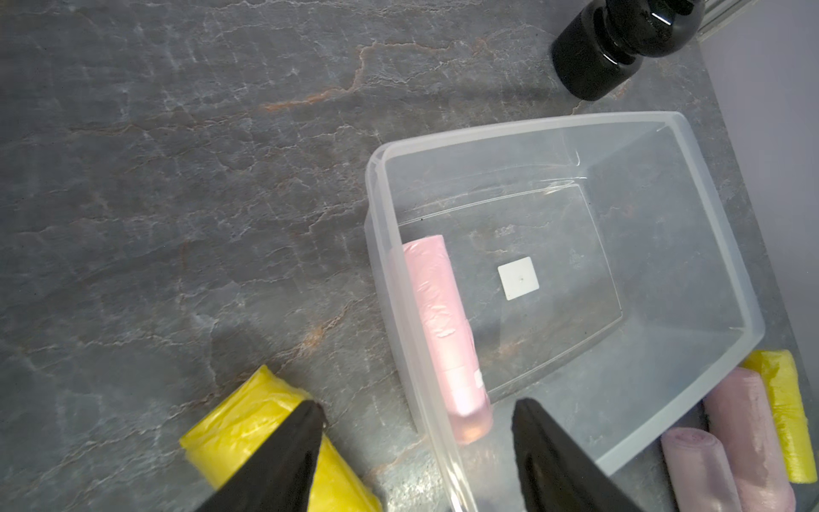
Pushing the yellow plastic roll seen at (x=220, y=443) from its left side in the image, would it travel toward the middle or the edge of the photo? the middle
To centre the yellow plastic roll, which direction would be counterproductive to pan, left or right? right
